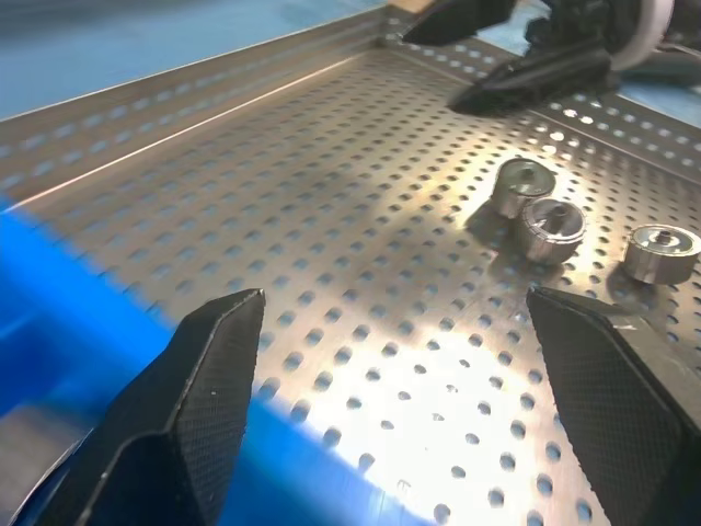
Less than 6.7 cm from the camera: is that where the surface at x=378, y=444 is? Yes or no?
No.

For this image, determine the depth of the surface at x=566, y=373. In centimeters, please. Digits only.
8.3

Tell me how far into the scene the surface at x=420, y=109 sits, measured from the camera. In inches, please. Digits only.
14.1

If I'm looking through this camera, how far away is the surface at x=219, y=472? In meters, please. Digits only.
0.071

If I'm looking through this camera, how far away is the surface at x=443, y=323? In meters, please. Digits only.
0.208

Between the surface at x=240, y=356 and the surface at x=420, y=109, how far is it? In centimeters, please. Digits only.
31.9

